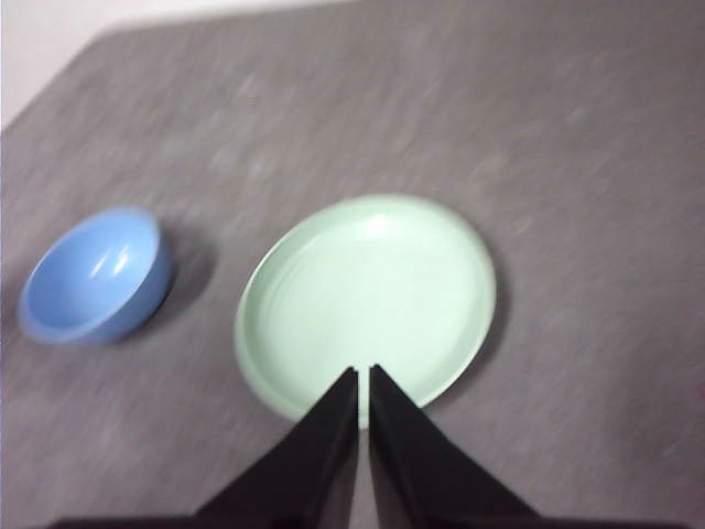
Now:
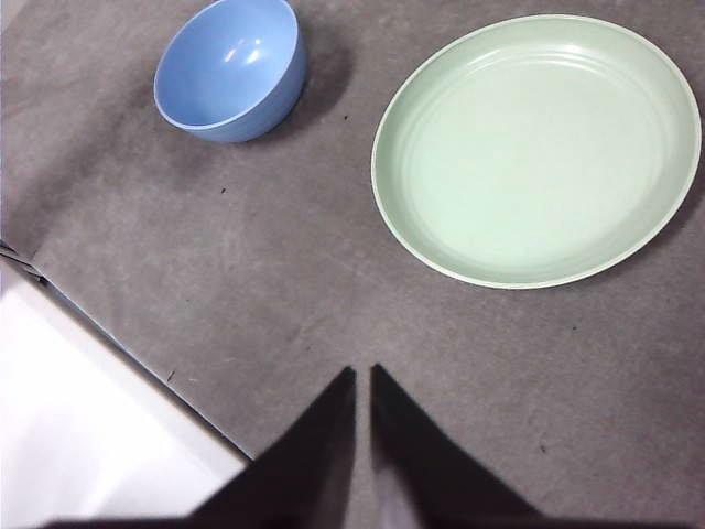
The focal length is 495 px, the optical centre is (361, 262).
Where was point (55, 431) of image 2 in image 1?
out of view
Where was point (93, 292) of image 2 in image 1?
out of view
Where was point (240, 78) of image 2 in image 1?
[107, 286]
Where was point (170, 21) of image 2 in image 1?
[38, 245]
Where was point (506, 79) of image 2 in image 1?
[340, 251]
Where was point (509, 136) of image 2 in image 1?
[351, 293]
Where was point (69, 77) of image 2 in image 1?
out of view
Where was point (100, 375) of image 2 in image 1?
out of view
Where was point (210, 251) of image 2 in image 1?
[87, 455]
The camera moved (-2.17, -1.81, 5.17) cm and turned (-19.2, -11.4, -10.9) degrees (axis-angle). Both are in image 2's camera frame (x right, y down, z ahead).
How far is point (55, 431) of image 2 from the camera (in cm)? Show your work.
In image 1: out of view, so can't triangulate
Depth: about 39.6 cm
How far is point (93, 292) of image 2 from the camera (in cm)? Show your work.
In image 1: out of view, so can't triangulate
Depth: about 44.1 cm
